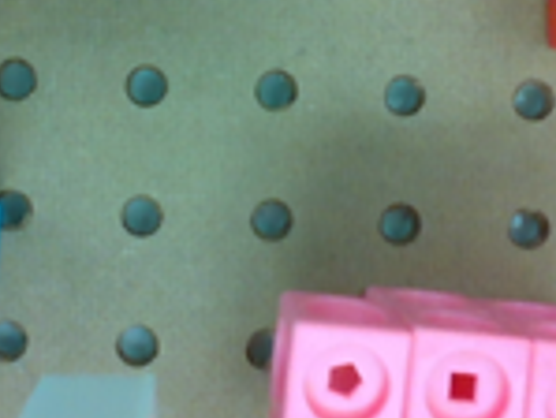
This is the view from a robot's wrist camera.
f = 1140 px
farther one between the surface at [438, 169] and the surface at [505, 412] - the surface at [438, 169]
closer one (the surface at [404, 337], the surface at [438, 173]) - the surface at [404, 337]
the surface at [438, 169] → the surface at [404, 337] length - 2 inches
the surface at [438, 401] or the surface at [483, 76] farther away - the surface at [483, 76]
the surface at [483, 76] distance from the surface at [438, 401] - 3 inches
